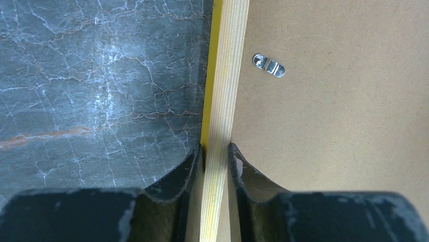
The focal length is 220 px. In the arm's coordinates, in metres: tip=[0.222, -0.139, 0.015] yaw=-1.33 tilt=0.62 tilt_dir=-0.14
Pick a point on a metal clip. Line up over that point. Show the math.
Metal clip: pixel (268, 66)
Where the gripper would land: (214, 148)
Error right in the image ≈ 0.037 m
Error up in the image ≈ 0.055 m
Image right, in the arm's axes = (cos(yaw), sin(yaw)) = (cos(-1.33), sin(-1.33)) = (0.238, -0.971)
Image up, in the arm's axes = (-sin(yaw), cos(yaw)) = (0.971, 0.238)
Move = error right × image right + error up × image up = 0.037 × (0.238, -0.971) + 0.055 × (0.971, 0.238) = (0.062, -0.023) m
Goal = tip + move = (0.222, -0.139) + (0.062, -0.023) = (0.284, -0.162) m
Distance to move = √(0.062² + (-0.023)²) = 0.066 m
Lined up before moving (within 0.02 m)? 0.066 ≥ 0.02, so no
